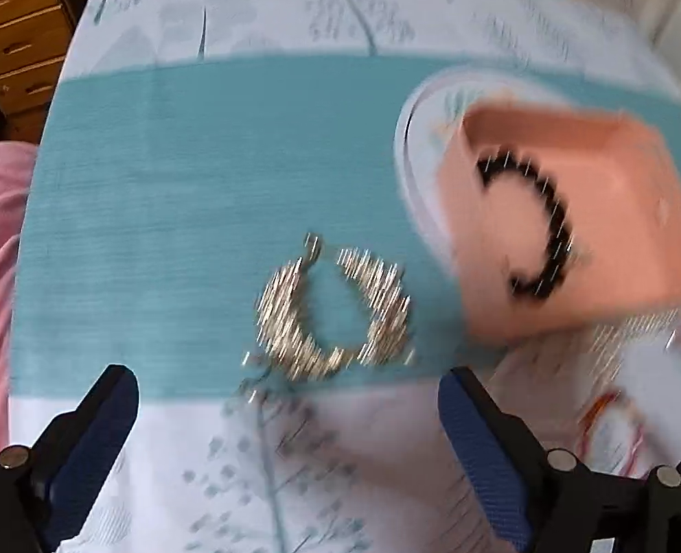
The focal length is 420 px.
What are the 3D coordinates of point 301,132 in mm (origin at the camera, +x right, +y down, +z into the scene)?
(-22, -88, 246)

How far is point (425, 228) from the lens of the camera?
23.3cm

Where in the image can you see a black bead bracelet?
(539,233)

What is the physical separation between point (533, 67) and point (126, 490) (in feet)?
1.36

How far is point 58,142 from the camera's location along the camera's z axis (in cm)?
22.4

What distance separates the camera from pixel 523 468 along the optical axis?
73 mm

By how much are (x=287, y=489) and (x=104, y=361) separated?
0.359 feet

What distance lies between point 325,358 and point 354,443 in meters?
0.04

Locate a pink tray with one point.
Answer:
[649, 233]

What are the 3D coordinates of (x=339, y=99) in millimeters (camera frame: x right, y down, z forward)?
(2, -116, 260)

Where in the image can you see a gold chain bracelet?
(333,315)

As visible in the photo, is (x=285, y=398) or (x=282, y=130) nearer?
(x=285, y=398)

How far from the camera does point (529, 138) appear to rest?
249 millimetres

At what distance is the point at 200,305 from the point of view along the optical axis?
0.660 feet

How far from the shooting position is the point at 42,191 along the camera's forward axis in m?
0.21

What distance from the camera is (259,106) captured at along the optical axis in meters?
0.25

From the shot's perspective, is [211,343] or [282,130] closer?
[211,343]

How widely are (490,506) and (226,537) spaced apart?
0.14 meters

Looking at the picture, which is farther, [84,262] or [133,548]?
[84,262]

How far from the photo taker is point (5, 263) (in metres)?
0.34
